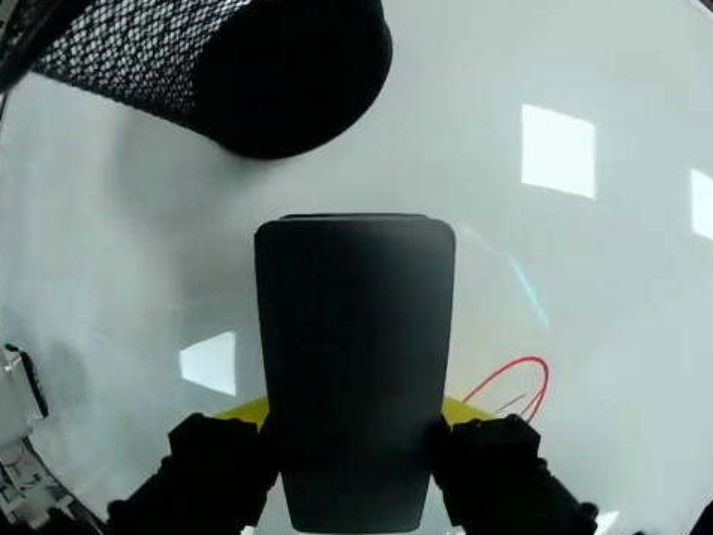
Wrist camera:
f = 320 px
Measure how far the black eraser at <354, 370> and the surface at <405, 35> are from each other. Approx. 4.6 inches.
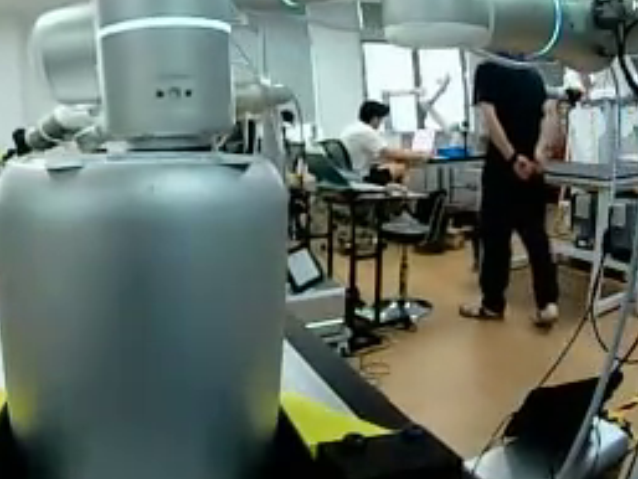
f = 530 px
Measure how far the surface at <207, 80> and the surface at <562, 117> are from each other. Approx. 261.8 inches.
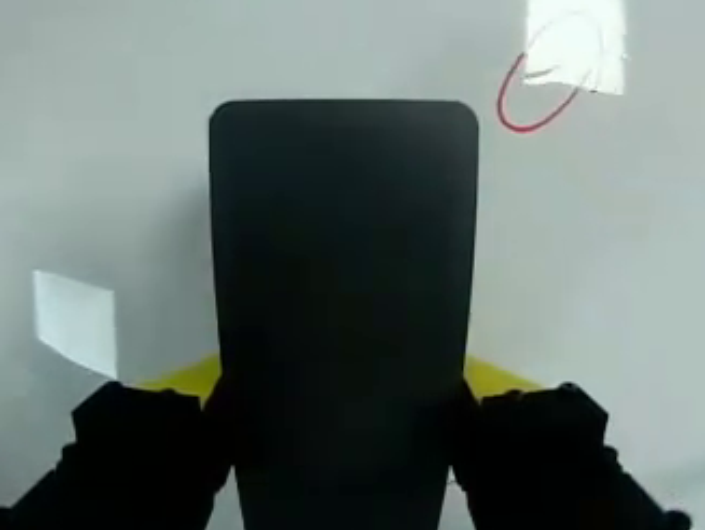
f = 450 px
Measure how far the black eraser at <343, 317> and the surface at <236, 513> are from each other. Approx. 6.1 inches.
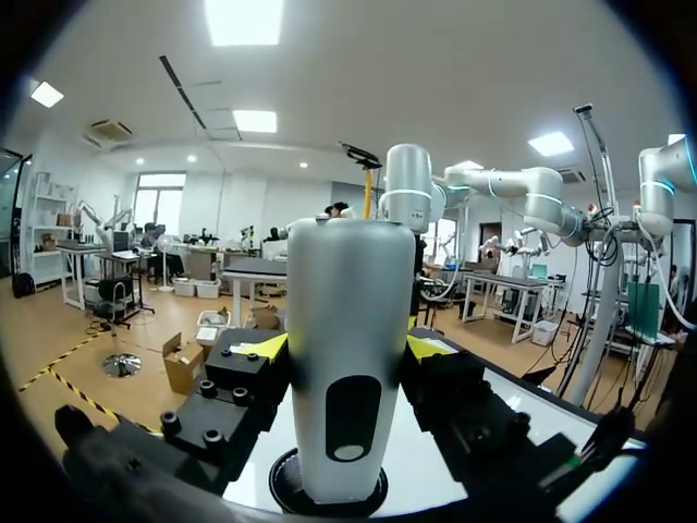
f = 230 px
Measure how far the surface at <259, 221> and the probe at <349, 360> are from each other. Approx. 203.3 inches.
